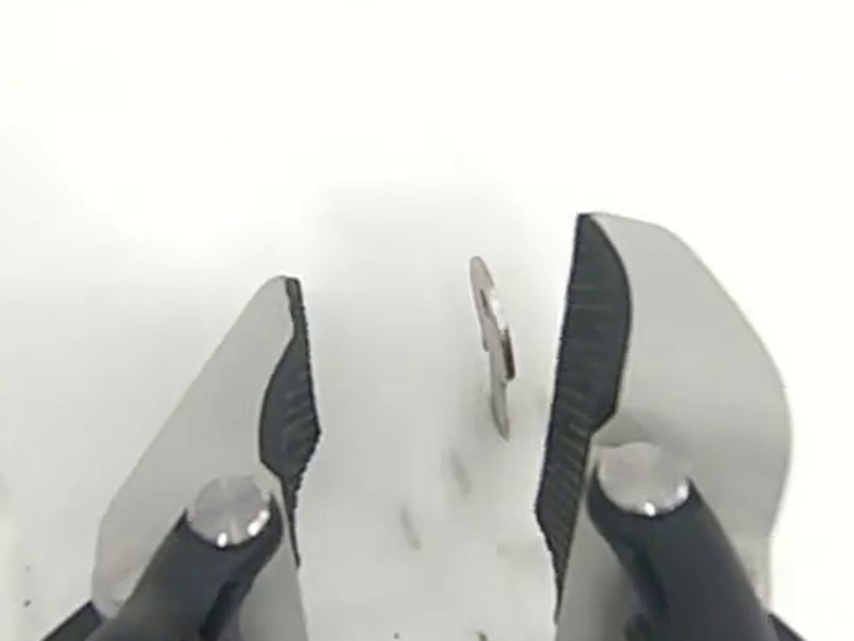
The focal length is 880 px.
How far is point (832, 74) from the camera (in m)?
0.158
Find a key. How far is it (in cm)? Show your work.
Pixel: (499, 358)
Opposite edges: (483, 259), (509, 434)
Apparent size = sqrt((509 - 483)^2 + (434 - 259)^2) = 177 px
True size: about 3.0 cm
Depth = focal length * true size / apparent size = 880 * 3.0 / 177 = 14.9 cm
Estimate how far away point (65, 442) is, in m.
0.141
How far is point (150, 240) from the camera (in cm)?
14.4
